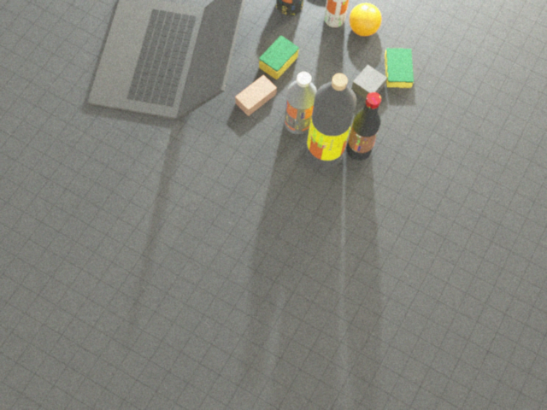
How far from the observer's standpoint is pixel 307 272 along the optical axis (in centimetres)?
179.6

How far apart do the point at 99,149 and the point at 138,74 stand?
21.1 cm

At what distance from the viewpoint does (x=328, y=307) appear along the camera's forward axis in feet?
5.80

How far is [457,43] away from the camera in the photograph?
205.4 cm

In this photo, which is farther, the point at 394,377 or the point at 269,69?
the point at 269,69

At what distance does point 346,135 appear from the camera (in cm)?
178.8

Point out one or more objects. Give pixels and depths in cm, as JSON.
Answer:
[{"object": "block", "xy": [255, 95], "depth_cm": 193.5}, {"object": "bottle", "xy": [300, 104], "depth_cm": 180.8}]

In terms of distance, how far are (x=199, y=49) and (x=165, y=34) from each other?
109 mm

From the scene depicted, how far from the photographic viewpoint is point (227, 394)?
1685 mm

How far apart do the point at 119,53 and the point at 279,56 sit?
0.39 metres

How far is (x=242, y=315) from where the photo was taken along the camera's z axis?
1752 mm

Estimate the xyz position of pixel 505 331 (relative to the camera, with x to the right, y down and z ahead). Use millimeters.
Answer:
(500, 273, 1761)

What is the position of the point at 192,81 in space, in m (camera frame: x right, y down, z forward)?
(-0.190, -0.291, 1.924)

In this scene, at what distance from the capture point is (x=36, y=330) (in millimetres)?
1721

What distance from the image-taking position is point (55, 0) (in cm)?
205.7

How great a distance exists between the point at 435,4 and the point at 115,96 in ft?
2.77

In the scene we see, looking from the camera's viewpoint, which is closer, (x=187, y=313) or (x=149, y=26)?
(x=187, y=313)

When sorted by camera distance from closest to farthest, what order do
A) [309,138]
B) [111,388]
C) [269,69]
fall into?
[111,388] < [309,138] < [269,69]
